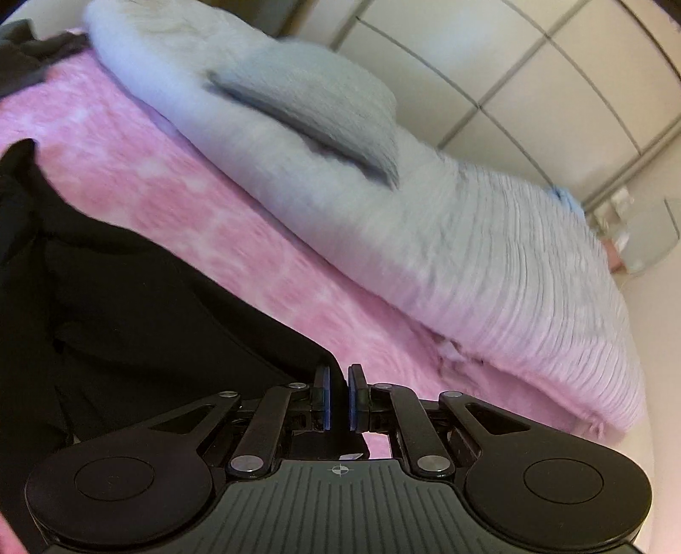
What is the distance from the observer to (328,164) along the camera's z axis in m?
0.525

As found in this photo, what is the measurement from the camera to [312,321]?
1.444 ft

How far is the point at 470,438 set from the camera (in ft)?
0.218

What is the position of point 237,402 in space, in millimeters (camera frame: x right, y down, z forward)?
(-32, 32, 87)

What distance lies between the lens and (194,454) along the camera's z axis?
57mm

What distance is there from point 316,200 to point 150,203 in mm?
265

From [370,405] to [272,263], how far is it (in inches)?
14.93

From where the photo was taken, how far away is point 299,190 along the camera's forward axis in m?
0.493

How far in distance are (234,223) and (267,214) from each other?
63 millimetres

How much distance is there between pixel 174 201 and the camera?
0.416 meters

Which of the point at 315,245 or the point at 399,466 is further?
the point at 315,245

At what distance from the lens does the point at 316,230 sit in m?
0.498

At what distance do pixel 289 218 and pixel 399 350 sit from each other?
276mm

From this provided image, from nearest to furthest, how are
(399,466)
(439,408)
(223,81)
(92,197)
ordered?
1. (399,466)
2. (439,408)
3. (92,197)
4. (223,81)

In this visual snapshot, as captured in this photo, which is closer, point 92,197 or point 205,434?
point 205,434

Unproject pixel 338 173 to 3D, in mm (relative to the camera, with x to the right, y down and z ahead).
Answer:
(-12, -212, 522)

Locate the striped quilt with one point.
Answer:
[489,255]

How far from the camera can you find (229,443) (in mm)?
69
